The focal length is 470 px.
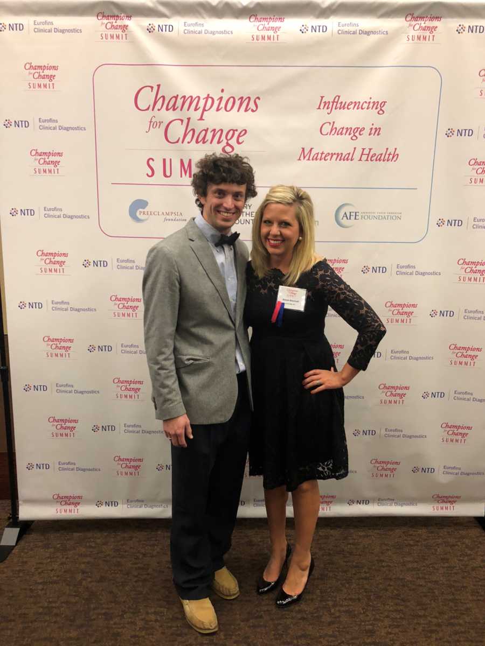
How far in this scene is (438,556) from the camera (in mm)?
2316

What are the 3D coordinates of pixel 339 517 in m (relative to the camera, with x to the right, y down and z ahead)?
(0.55, 1.10, 2.66)

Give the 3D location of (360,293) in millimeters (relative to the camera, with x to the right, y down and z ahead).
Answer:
(589, -147, 2348)

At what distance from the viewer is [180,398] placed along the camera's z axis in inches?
65.2

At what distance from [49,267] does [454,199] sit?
1997 millimetres

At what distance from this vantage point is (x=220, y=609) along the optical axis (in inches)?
77.1

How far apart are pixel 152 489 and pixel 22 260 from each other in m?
1.36

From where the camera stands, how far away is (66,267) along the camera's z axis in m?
2.30

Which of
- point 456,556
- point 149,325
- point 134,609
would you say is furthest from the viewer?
point 456,556

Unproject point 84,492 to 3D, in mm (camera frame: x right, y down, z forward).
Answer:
(-847, 913, 2523)

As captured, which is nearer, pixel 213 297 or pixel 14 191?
pixel 213 297

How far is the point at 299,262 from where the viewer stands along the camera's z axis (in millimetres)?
1746

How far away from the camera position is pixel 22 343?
7.77ft

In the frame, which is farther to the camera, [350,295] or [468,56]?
[468,56]

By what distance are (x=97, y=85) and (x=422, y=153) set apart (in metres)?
1.55

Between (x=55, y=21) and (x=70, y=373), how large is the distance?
164 cm

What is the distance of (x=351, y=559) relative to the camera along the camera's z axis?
7.52 ft

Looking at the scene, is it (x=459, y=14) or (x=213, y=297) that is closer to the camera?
(x=213, y=297)

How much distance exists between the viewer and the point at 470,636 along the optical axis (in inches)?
72.4

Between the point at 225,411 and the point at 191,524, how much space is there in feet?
1.58

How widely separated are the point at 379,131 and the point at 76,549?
2521 millimetres

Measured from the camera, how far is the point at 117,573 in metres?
2.18

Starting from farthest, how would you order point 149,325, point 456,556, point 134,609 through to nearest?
1. point 456,556
2. point 134,609
3. point 149,325
